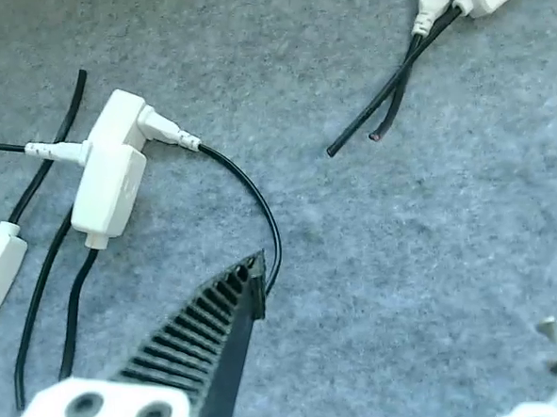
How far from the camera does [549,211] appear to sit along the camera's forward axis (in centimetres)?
20.7

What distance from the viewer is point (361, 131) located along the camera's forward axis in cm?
24.8

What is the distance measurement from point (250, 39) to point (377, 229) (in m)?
0.166

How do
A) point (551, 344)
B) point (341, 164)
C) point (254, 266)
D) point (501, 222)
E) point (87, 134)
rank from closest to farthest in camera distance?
point (254, 266)
point (551, 344)
point (501, 222)
point (341, 164)
point (87, 134)

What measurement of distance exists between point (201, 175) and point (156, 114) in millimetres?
46

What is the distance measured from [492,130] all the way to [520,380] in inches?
5.02

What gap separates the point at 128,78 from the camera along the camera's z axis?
1.002 ft

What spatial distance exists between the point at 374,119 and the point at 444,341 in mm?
128

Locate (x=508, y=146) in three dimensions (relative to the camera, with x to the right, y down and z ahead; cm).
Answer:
(12.2, -3.3, 22.6)

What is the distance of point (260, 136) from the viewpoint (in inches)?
10.26

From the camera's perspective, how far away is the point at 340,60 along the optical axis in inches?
10.75

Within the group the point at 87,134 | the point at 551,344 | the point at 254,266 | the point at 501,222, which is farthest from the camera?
the point at 87,134

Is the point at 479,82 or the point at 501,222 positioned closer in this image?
the point at 501,222

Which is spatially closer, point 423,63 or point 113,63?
point 423,63

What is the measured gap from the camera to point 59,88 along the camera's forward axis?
315 mm

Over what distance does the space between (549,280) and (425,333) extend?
0.202 ft

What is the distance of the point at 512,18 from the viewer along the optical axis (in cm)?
26.1

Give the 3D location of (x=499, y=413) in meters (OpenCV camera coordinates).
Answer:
(0.092, 0.085, 0.176)

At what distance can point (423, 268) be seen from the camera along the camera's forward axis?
0.207 m

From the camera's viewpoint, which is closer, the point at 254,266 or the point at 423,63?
the point at 254,266

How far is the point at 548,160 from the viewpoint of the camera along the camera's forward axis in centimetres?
21.8

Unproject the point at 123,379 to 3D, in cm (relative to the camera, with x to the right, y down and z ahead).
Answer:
(-2.9, 3.2, 8.1)

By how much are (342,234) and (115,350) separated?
0.431ft
